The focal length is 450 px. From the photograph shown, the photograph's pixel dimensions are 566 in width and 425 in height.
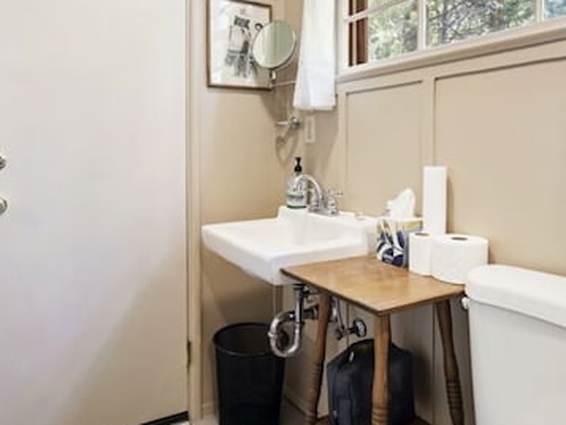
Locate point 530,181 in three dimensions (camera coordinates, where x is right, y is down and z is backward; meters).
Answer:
(0.61, -0.08, -1.12)

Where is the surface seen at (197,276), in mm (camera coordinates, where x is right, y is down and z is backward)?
(-342, 248, -1835)

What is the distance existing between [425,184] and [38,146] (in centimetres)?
125

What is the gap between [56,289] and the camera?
159 cm

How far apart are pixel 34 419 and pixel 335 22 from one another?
1.78 meters

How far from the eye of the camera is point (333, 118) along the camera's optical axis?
174cm

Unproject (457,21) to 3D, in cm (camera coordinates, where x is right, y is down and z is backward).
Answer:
(53, -58, -133)

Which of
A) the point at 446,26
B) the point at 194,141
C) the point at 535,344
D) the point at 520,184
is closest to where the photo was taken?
the point at 535,344

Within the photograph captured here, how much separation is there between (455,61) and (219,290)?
125 centimetres

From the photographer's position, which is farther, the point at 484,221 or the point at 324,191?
the point at 324,191

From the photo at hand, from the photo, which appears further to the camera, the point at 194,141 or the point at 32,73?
the point at 194,141

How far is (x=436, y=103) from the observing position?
132 cm

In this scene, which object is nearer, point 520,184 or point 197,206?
point 520,184

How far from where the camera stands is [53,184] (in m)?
1.53

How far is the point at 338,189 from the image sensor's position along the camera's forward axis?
174 cm

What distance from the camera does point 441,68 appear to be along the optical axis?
129 cm

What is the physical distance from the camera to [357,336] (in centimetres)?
159

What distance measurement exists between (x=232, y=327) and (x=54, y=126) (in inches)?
40.6

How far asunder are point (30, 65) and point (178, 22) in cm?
55

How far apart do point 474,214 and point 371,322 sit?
0.52 metres

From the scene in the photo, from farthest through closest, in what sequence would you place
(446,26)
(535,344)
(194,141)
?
(194,141) > (446,26) > (535,344)

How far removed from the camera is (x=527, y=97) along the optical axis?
1.10 meters

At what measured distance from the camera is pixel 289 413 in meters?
1.95
